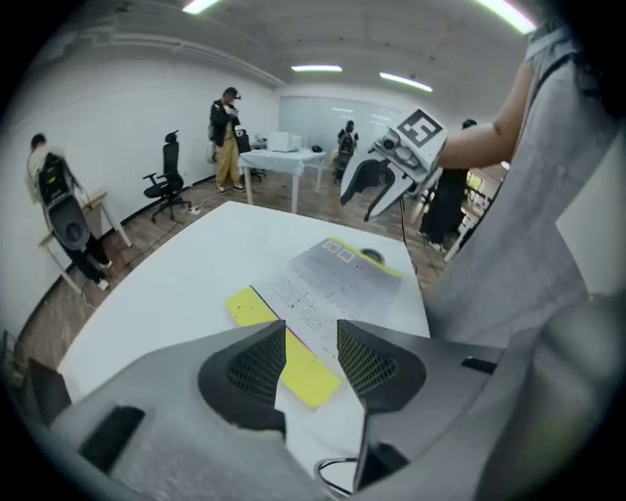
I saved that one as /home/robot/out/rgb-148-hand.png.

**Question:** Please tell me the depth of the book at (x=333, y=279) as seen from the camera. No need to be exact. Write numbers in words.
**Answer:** ten inches

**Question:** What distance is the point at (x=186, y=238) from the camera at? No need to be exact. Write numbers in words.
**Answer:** twelve inches

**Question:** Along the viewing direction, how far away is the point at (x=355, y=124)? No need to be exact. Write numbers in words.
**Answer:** one hundred forty inches

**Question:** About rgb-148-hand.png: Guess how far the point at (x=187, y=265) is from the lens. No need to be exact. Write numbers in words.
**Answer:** ten inches

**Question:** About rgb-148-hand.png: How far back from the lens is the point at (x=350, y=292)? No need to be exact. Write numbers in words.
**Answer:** nine inches

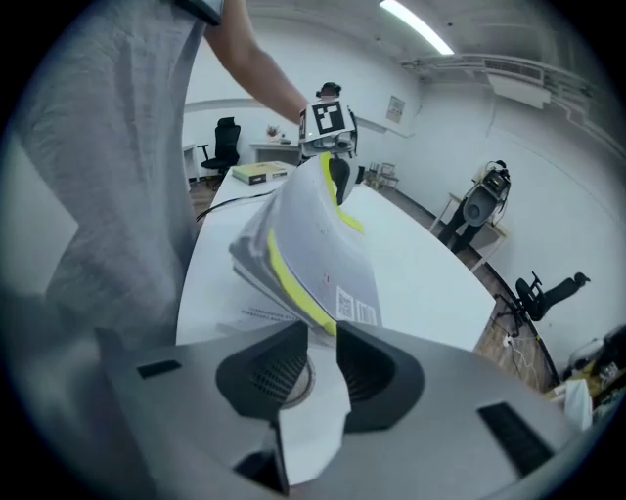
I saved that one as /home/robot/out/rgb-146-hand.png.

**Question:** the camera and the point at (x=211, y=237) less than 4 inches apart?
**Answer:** no

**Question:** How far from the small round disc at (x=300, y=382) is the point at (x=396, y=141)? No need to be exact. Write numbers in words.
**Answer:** one hundred sixty-eight inches

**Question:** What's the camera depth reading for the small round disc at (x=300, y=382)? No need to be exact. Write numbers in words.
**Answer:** five inches

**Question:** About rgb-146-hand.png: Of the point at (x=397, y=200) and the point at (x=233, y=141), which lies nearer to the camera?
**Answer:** the point at (x=233, y=141)

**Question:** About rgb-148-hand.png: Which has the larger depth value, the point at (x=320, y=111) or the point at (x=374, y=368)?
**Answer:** the point at (x=320, y=111)

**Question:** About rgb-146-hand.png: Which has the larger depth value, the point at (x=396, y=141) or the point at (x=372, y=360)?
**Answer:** the point at (x=396, y=141)

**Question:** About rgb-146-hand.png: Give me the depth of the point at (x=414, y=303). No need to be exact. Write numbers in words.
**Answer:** eight inches

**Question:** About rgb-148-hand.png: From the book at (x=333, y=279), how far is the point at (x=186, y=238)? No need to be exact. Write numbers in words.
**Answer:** fourteen inches

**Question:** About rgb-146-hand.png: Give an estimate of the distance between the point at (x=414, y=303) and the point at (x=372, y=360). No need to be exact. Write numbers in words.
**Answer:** seven inches

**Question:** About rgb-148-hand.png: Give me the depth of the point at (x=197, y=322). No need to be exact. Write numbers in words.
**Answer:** seven inches

